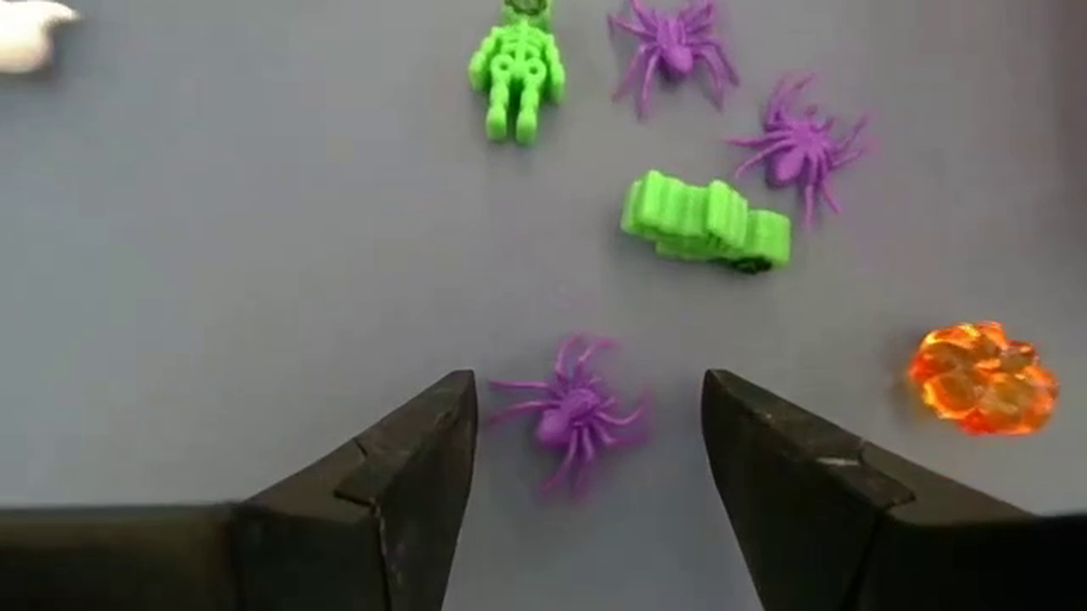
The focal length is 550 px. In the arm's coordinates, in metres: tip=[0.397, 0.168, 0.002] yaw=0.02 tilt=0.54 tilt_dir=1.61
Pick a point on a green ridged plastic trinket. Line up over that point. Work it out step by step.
Green ridged plastic trinket: pixel (705, 221)
Where the gripper would land: (592, 396)
Gap right in the picture: about 0.020 m
Gap up in the picture: about 0.033 m
Picture right, in the arm's axes = (cos(yaw), sin(yaw)) = (cos(0.02), sin(0.02)) = (1.000, 0.020)
Picture up, in the arm's axes = (-sin(yaw), cos(yaw)) = (-0.020, 1.000)
Move = gap right * picture right + gap up * picture up = 0.020 * (1.000, 0.020) + 0.033 * (-0.020, 1.000) = (0.019, 0.033) m
Target = tip + move = (0.397, 0.168) + (0.019, 0.033) = (0.416, 0.201) m
Distance to move = sqrt(0.019^2 + 0.033^2) = 0.038 m
Already lined up (within 0.02 m)? 0.038 >= 0.02, so no
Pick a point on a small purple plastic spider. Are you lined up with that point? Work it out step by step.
Small purple plastic spider: pixel (574, 409)
Where the gripper would land: (592, 396)
Gap right in the picture: about -0.004 m
Gap up in the picture: about -0.002 m
Picture right, in the arm's axes = (cos(yaw), sin(yaw)) = (cos(0.02), sin(0.02)) = (1.000, 0.020)
Picture up, in the arm's axes = (-sin(yaw), cos(yaw)) = (-0.020, 1.000)
Move = gap right * picture right + gap up * picture up = -0.004 * (1.000, 0.020) + (-0.002) * (-0.020, 1.000) = (-0.004, -0.002) m
Target = tip + move = (0.397, 0.168) + (-0.004, -0.002) = (0.393, 0.166) m
Distance to move = sqrt((-0.004)^2 + (-0.002)^2) = 0.004 m
Lined up (within 0.02 m)? 0.004 < 0.02, so yes
